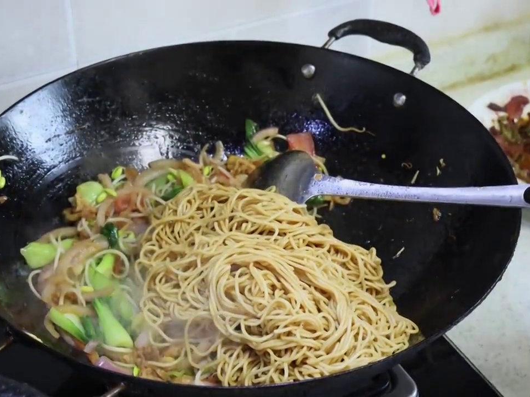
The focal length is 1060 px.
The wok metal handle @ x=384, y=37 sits 76.7 centimetres from the camera.
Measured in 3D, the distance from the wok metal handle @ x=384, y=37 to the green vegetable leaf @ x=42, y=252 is 28.7 centimetres.
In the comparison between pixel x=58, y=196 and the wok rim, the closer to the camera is the wok rim.
